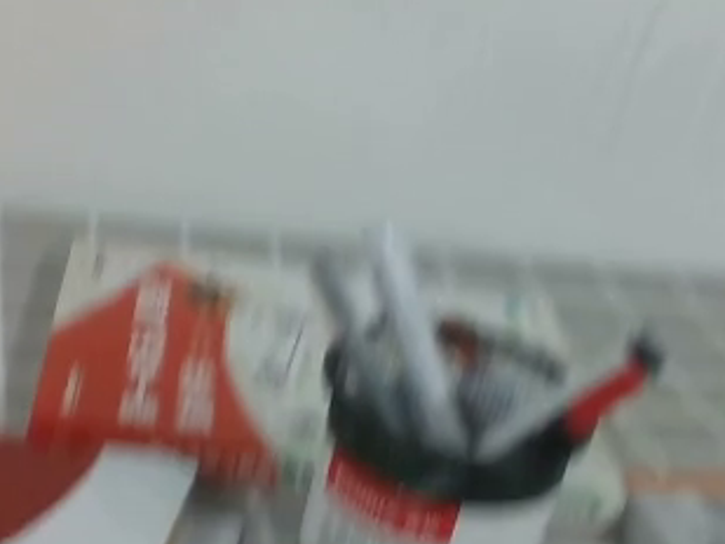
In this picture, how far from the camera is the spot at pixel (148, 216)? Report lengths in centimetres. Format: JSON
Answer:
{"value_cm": 75.7}
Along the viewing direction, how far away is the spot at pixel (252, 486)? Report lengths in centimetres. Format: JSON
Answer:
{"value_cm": 55.1}
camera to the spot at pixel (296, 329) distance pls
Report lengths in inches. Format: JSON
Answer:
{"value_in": 25.3}
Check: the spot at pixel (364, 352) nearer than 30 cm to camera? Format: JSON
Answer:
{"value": false}
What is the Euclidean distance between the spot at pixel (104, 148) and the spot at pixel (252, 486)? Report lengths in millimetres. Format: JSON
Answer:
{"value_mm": 255}
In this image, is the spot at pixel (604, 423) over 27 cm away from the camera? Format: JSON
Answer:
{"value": true}
